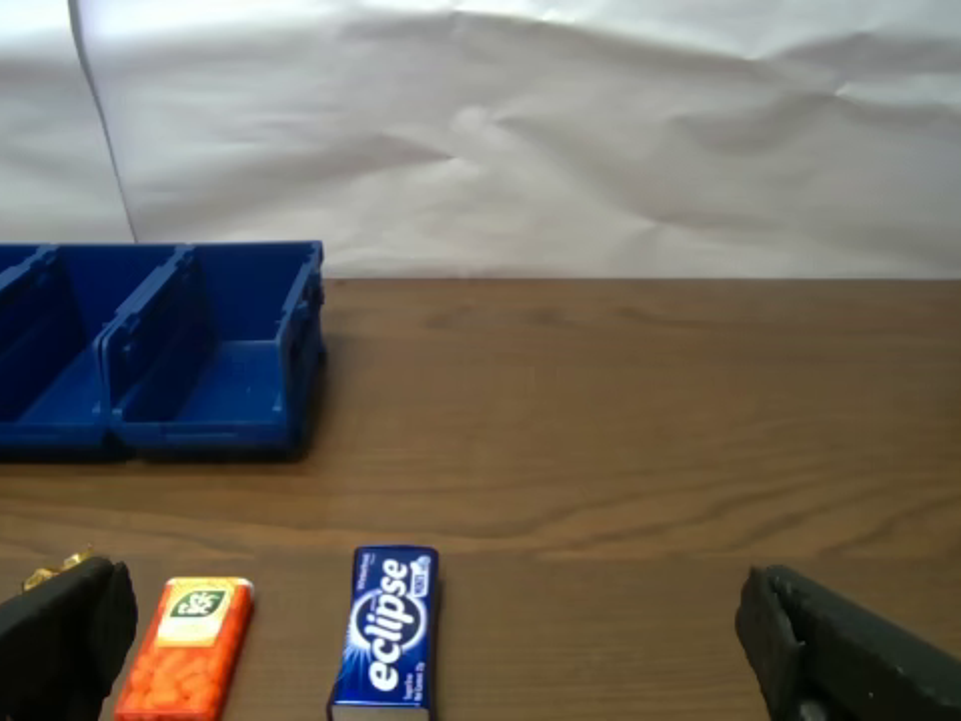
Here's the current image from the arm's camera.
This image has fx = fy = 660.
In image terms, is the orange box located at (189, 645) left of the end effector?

yes

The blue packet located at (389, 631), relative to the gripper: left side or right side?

left

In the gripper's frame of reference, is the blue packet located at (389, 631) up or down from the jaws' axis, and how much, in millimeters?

down by 142

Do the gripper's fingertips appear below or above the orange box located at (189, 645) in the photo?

above

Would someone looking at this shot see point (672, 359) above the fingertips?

yes

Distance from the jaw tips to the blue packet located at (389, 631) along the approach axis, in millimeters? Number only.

105

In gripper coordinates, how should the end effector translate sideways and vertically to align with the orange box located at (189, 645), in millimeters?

left by 104, then down by 150

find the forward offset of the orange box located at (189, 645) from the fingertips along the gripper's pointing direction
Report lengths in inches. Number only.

4.1

